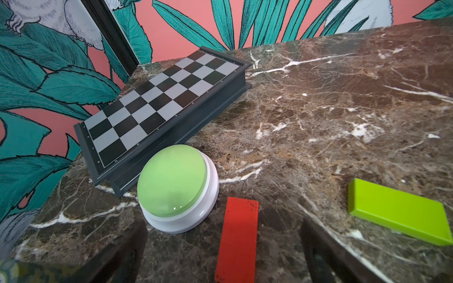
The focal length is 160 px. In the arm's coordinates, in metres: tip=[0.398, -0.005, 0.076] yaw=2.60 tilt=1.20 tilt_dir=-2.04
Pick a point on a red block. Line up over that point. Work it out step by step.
Red block: pixel (235, 269)
Going straight down, the gripper lands at: (233, 243)
Error right in the image: about 0.001 m
Error up in the image: about -0.016 m
Image right, in the arm's axes = (cos(yaw), sin(yaw)) = (cos(2.60), sin(2.60)) = (-0.857, 0.516)
Image up, in the arm's axes = (-sin(yaw), cos(yaw)) = (-0.516, -0.857)
Move = error right * image right + error up * image up = 0.001 * (-0.857, 0.516) + (-0.016) * (-0.516, -0.857) = (0.007, 0.014) m
New position = tip + move = (0.398, -0.005) + (0.007, 0.014) = (0.405, 0.009) m
Distance to move = sqrt(0.007^2 + 0.014^2) = 0.016 m
Lined up to begin with (within 0.02 m)? 0.016 < 0.02, so yes
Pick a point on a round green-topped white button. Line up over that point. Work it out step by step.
Round green-topped white button: pixel (172, 180)
Going straight down, the gripper lands at: (233, 243)
Error right in the image: about -0.055 m
Error up in the image: about 0.049 m
Image right, in the arm's axes = (cos(yaw), sin(yaw)) = (cos(2.60), sin(2.60)) = (-0.857, 0.516)
Image up, in the arm's axes = (-sin(yaw), cos(yaw)) = (-0.516, -0.857)
Move = error right * image right + error up * image up = -0.055 * (-0.857, 0.516) + 0.049 * (-0.516, -0.857) = (0.022, -0.070) m
New position = tip + move = (0.398, -0.005) + (0.022, -0.070) = (0.420, -0.075) m
Distance to move = sqrt(0.022^2 + (-0.070)^2) = 0.073 m
Lined up to begin with (within 0.02 m)? 0.073 >= 0.02, so no
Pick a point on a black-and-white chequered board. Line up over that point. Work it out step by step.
Black-and-white chequered board: pixel (118, 127)
Going straight down, the gripper lands at: (233, 243)
Error right in the image: about -0.143 m
Error up in the image: about 0.124 m
Image right, in the arm's axes = (cos(yaw), sin(yaw)) = (cos(2.60), sin(2.60)) = (-0.857, 0.516)
Image up, in the arm's axes = (-sin(yaw), cos(yaw)) = (-0.516, -0.857)
Move = error right * image right + error up * image up = -0.143 * (-0.857, 0.516) + 0.124 * (-0.516, -0.857) = (0.059, -0.180) m
New position = tip + move = (0.398, -0.005) + (0.059, -0.180) = (0.457, -0.185) m
Distance to move = sqrt(0.059^2 + (-0.180)^2) = 0.189 m
Lined up to begin with (within 0.02 m)? 0.189 >= 0.02, so no
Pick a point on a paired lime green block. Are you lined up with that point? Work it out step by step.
Paired lime green block: pixel (403, 213)
Going straight down, the gripper lands at: (233, 243)
Error right in the image: about 0.136 m
Error up in the image: about 0.015 m
Image right, in the arm's axes = (cos(yaw), sin(yaw)) = (cos(2.60), sin(2.60)) = (-0.857, 0.516)
Image up, in the arm's axes = (-sin(yaw), cos(yaw)) = (-0.516, -0.857)
Move = error right * image right + error up * image up = 0.136 * (-0.857, 0.516) + 0.015 * (-0.516, -0.857) = (-0.124, 0.057) m
New position = tip + move = (0.398, -0.005) + (-0.124, 0.057) = (0.274, 0.052) m
Distance to move = sqrt((-0.124)^2 + 0.057^2) = 0.136 m
Lined up (within 0.02 m)? 0.136 >= 0.02, so no
